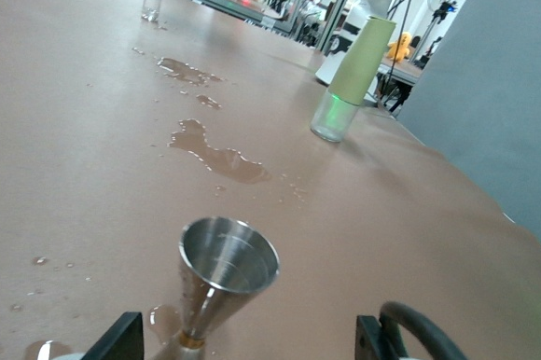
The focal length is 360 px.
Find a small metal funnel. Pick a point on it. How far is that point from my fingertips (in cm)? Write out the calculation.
Where the fingertips would meet: at (249, 332), depth ≈ 16.4 cm
Small metal funnel: at (228, 262), depth ≈ 18.3 cm
Ahead = object depth − fingertip depth = 18.3 − 16.4 = 1.9 cm
Right of the fingertips ≈ -1.2 cm
Down from the fingertips ≈ -2.9 cm
Distance = √(ahead² + right² + down²) = √(1.9² + (-1.2)² + (-2.9)²) = 3.7 cm
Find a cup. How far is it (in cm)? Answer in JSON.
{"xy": [152, 1], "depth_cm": 99.7}
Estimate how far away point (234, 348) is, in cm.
26.3
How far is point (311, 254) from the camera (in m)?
0.392
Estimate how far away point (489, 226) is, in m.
0.672
